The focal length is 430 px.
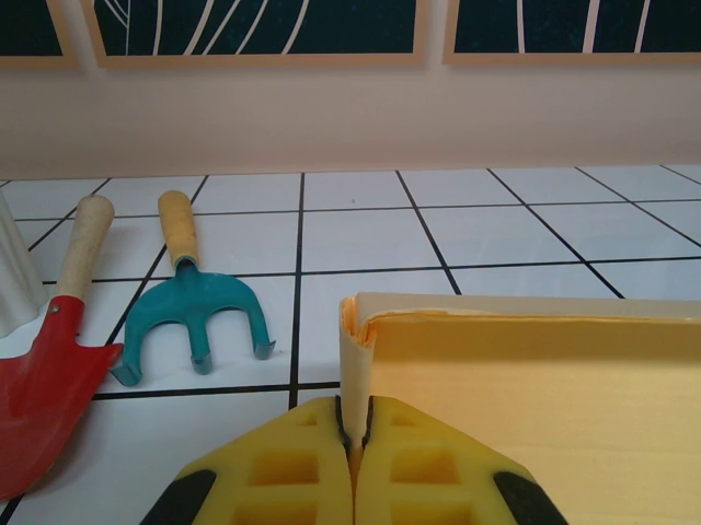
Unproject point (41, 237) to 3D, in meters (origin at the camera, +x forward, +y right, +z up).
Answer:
(0.334, -0.239, 0.021)

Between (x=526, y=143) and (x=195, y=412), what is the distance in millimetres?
456

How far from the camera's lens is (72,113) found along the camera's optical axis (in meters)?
0.448

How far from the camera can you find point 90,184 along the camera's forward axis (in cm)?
43.4

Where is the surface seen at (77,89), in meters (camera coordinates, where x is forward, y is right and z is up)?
(0.437, -0.276, 0.179)

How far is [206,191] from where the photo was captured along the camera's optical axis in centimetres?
41.3

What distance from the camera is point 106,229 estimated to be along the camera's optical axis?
284mm

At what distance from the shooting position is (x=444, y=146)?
49.0 cm

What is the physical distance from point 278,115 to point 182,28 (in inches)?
4.74

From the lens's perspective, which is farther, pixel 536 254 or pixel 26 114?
pixel 26 114

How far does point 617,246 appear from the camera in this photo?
32.1cm

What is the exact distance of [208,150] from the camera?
475 mm

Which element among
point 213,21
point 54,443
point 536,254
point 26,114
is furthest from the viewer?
point 26,114

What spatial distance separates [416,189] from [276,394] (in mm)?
273

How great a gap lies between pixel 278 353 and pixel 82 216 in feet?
0.537

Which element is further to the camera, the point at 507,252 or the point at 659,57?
the point at 659,57

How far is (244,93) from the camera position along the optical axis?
0.450 meters

